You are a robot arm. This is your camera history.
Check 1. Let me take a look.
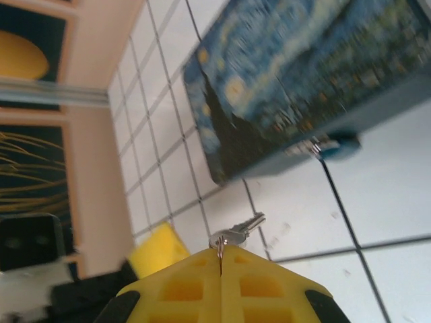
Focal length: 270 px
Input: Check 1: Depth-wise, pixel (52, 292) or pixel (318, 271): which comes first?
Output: pixel (52, 292)
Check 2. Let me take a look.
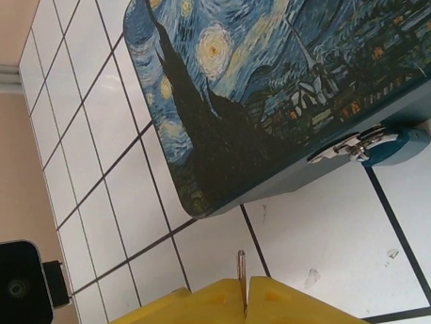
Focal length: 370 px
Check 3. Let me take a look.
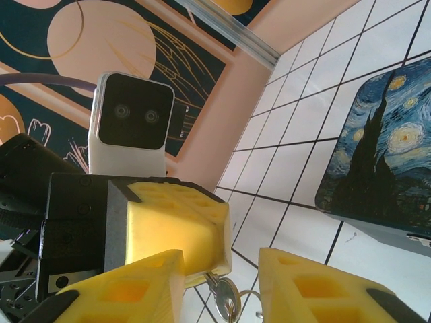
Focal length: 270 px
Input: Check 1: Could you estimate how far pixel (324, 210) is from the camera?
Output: 232 millimeters
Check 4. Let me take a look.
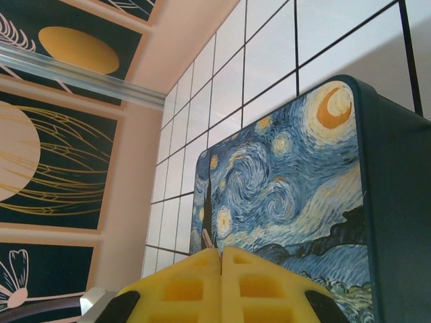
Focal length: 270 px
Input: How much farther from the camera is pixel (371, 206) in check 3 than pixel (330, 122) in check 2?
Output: 51 millimeters
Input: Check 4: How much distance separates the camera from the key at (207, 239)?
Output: 215 millimeters
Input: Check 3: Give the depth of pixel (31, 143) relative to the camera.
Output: 202 millimeters
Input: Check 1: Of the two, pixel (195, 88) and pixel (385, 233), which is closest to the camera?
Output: pixel (385, 233)
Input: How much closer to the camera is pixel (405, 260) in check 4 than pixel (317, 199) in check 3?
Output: 115 millimeters
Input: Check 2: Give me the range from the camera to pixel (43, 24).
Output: 548 millimeters
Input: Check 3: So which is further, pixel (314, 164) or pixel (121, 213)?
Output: pixel (314, 164)
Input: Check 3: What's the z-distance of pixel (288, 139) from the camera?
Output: 463 millimeters
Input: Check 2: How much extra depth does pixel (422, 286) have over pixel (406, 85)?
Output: 72 millimeters
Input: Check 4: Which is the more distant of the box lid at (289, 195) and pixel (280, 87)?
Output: pixel (280, 87)
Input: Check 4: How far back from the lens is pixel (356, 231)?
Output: 105 millimeters
